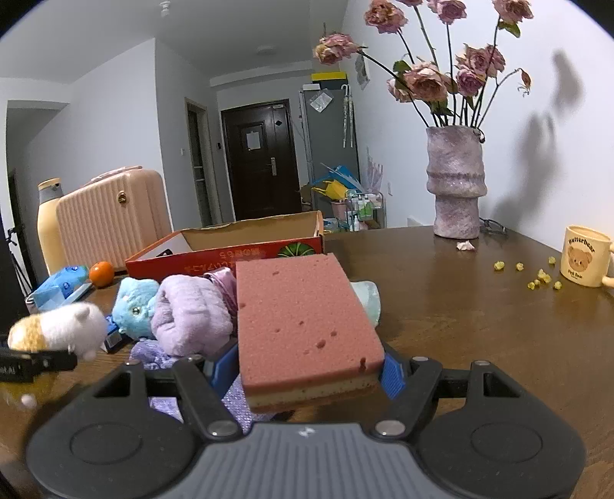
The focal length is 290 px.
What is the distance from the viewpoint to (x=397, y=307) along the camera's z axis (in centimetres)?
33.1

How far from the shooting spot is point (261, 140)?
177.23 inches

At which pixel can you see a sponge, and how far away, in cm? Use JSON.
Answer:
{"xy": [305, 326], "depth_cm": 13.3}

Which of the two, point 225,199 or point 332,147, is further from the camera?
point 225,199

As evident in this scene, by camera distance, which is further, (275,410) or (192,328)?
(192,328)

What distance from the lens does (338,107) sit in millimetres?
2717

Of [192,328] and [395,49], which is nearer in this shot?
[192,328]

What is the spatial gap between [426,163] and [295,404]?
1340 mm

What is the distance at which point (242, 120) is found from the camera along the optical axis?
434.5cm

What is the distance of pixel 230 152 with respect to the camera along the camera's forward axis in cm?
456.1

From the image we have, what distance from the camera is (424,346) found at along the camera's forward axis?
255 millimetres

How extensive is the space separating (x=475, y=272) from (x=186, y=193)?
338.1 centimetres

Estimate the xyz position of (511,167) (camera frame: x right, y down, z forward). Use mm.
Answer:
(526, -284, 559)

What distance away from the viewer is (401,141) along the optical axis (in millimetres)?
1470

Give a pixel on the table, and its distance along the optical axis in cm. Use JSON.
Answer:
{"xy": [480, 326], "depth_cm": 26.5}

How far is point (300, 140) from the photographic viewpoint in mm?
4505

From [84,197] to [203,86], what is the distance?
4180mm

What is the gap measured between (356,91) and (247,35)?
65.95 inches

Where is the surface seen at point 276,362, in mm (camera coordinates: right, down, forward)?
(-13, 36, 116)
